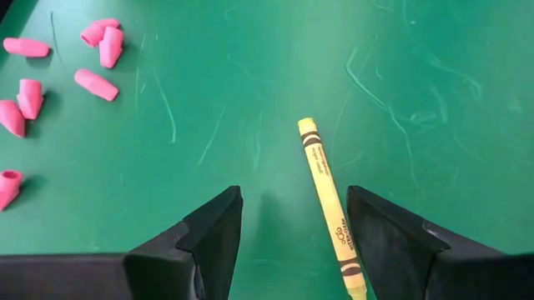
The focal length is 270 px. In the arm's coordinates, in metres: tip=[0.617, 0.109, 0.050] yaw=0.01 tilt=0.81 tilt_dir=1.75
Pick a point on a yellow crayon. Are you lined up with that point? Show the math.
Yellow crayon: pixel (330, 203)
Going straight down, the gripper lands at: (298, 211)
Offset right in the image: about 0.015 m
Offset up in the image: about 0.002 m
Image right, in the arm's axes = (cos(yaw), sin(yaw)) = (cos(0.01), sin(0.01)) = (1.000, 0.010)
Image up, in the arm's axes = (-sin(yaw), cos(yaw)) = (-0.010, 1.000)
Move = offset right * image right + offset up * image up = 0.015 * (1.000, 0.010) + 0.002 * (-0.010, 1.000) = (0.015, 0.002) m
Goal = tip + move = (0.617, 0.109) + (0.015, 0.002) = (0.632, 0.111) m
Length of the move = sqrt(0.015^2 + 0.002^2) = 0.015 m
Lined up (within 0.02 m)? 0.015 < 0.02, so yes
